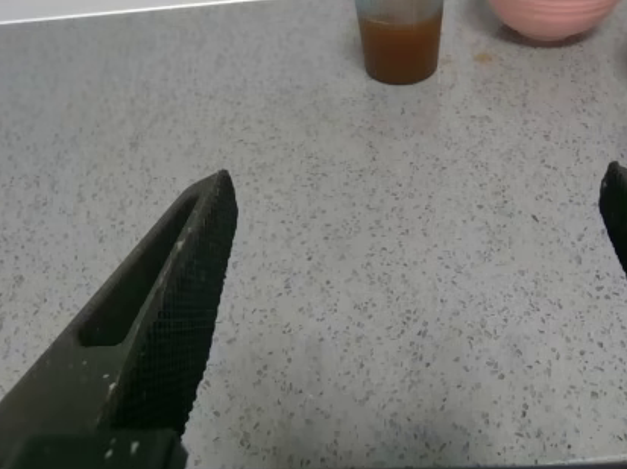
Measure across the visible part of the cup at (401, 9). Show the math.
Actual size ≈ 7.3 cm
Opposite edges: (357, 9), (442, 9)
Apparent size = 442 - 357 = 85 px
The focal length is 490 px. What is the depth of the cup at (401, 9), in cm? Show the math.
Distance from the camera = focal length · actual size / apparent size = 490 · 7.3 / 85 = 42.1 cm
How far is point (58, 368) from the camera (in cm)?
7.0
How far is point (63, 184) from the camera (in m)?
0.391
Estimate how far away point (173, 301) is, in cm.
8.4
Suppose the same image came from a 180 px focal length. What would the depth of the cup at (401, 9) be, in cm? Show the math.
Distance from the camera = focal length · actual size / apparent size = 180 · 7.3 / 85 = 15.5 cm
